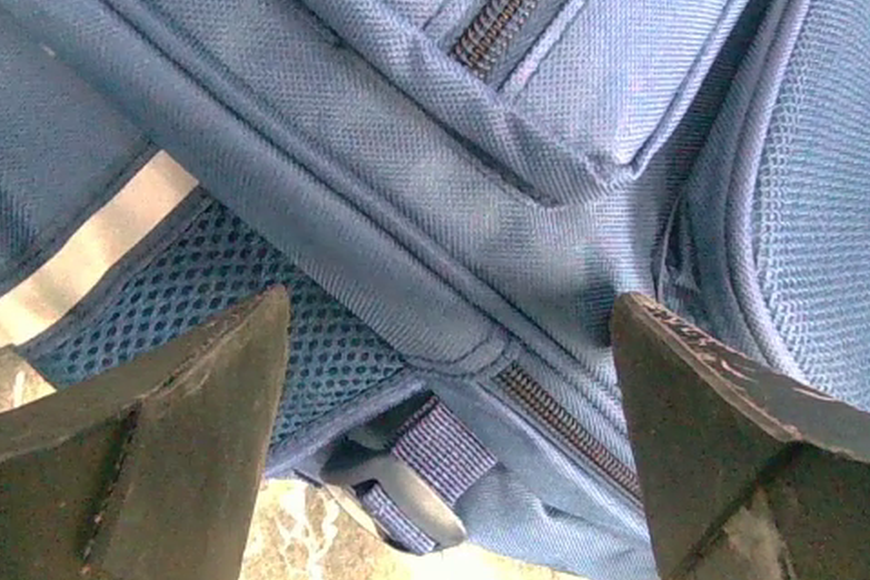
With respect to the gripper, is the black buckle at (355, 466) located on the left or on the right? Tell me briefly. To reach the black buckle at (355, 466), the hand has to go left.
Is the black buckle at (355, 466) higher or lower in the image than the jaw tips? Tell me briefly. In the image, the black buckle at (355, 466) appears lower than the jaw tips.
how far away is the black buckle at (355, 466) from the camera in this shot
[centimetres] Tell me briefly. The depth of the black buckle at (355, 466) is 15.5 centimetres.
